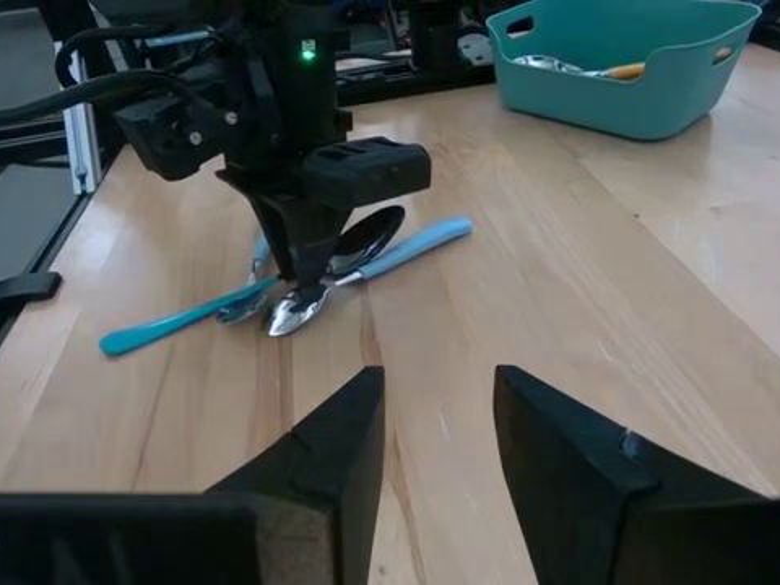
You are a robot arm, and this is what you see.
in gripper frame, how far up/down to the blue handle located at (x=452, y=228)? down 1.1 inches
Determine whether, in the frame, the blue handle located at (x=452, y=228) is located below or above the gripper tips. above
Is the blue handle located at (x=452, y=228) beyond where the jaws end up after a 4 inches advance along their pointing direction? yes
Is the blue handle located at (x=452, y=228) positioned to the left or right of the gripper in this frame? right
